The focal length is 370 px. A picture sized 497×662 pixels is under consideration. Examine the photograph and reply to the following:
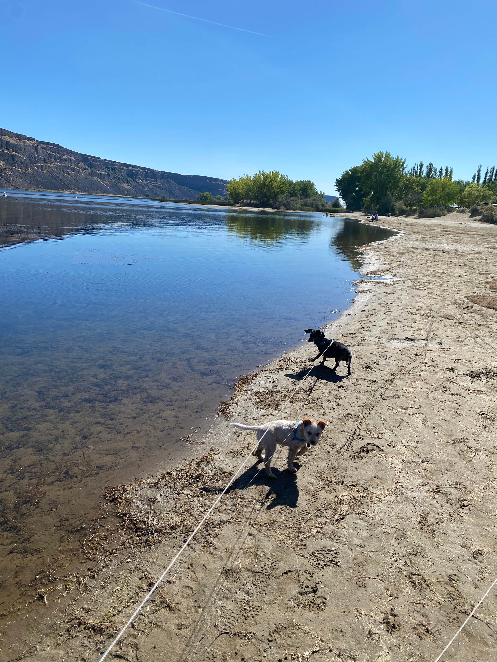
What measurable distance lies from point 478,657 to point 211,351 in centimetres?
772

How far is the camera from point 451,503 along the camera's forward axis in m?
4.53

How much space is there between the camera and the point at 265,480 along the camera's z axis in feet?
16.9

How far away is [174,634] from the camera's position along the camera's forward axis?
123 inches

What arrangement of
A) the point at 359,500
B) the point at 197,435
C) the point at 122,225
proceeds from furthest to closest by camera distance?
the point at 122,225 > the point at 197,435 > the point at 359,500

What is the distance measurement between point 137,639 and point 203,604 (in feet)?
1.96

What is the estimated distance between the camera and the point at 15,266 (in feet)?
62.3

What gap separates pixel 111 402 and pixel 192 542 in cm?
381

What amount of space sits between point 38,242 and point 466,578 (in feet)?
101

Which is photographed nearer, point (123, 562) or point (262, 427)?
point (123, 562)

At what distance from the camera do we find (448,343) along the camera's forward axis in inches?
392

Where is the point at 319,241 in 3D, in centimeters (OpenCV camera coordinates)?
(788, -997, 4091)

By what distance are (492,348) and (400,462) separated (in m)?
5.96

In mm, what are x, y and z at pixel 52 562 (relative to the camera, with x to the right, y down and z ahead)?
(-2085, 2456, 3896)

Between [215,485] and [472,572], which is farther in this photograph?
[215,485]

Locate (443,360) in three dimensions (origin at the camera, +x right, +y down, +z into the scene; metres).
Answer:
(4.68, 0.72, 8.84)

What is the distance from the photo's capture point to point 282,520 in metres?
4.37

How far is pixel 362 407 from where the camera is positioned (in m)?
6.94

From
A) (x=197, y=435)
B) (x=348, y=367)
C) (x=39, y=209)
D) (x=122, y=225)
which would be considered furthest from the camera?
(x=39, y=209)

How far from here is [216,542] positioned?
404 cm

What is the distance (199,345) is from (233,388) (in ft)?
8.72

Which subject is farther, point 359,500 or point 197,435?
point 197,435

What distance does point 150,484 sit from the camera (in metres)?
5.02
